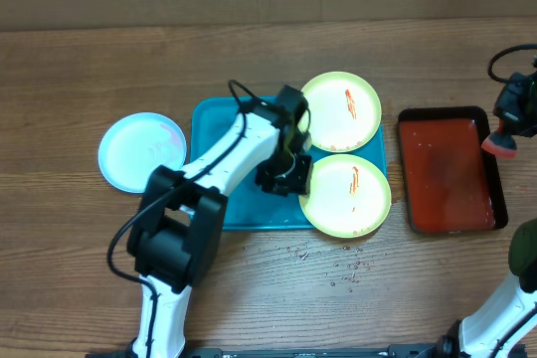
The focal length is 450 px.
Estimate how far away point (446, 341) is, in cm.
69.9
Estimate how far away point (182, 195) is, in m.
0.538
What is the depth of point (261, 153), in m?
0.629
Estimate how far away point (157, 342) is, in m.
0.628
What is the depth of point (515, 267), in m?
0.525
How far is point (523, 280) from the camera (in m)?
0.524
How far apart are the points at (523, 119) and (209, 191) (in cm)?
47.3
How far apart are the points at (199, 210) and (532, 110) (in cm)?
48.8
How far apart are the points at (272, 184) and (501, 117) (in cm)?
38.3
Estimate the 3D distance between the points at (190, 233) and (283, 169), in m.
0.310
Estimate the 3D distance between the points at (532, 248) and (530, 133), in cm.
25.3
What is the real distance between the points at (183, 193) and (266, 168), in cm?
26.6
